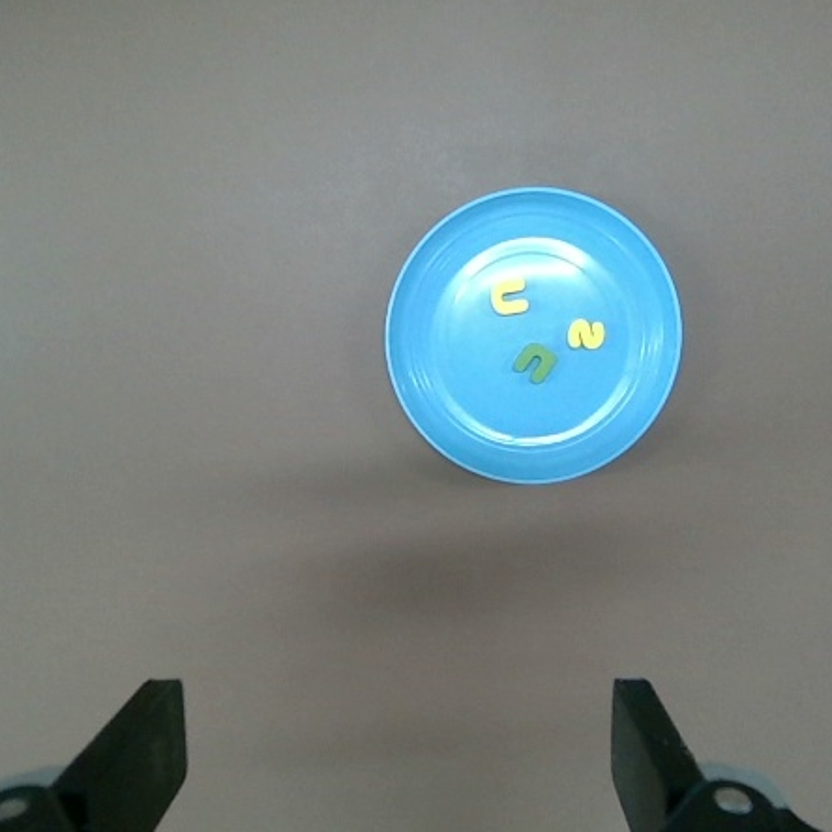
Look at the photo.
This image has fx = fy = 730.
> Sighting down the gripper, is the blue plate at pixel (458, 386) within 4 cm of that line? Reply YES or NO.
NO
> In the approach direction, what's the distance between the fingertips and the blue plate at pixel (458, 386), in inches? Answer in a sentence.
The forward offset of the blue plate at pixel (458, 386) from the gripper's fingertips along the approach axis is 13.8 in.
